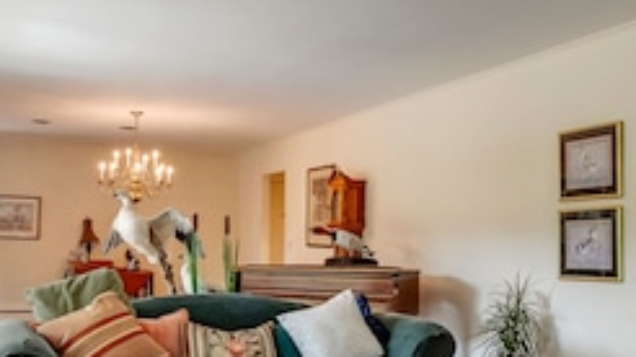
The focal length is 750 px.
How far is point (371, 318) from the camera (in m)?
3.73
